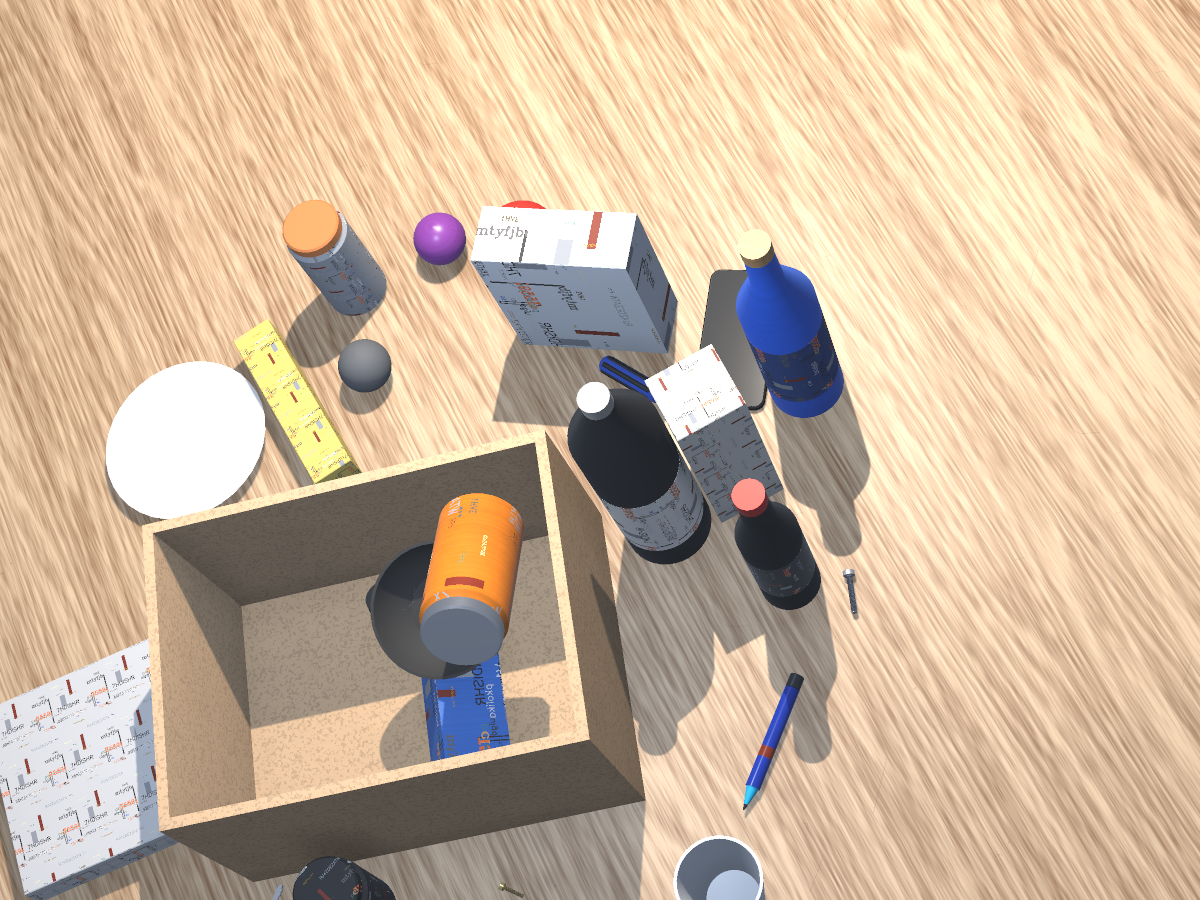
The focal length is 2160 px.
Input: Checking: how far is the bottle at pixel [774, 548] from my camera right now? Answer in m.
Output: 1.97
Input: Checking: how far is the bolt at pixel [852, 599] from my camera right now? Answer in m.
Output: 2.08
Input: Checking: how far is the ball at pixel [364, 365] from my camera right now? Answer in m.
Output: 2.26
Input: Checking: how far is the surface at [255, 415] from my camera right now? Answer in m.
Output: 2.32
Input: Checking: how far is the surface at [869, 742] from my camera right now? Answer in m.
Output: 2.03
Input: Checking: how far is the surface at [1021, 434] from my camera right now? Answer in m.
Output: 2.11
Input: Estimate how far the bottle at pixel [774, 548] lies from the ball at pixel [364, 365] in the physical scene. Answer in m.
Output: 0.53
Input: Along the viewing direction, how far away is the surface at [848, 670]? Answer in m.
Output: 2.06
